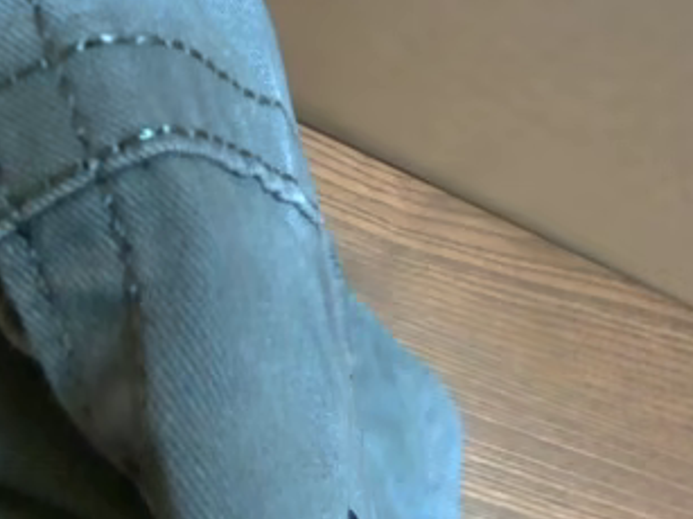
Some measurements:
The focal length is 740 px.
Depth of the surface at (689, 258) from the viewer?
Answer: 43.9 centimetres
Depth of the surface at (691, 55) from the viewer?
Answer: 29.7 centimetres
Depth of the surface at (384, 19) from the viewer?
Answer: 32.3 centimetres
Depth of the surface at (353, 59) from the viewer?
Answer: 35.2 centimetres
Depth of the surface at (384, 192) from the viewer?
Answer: 41.9 centimetres
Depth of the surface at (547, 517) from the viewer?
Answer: 39.4 centimetres
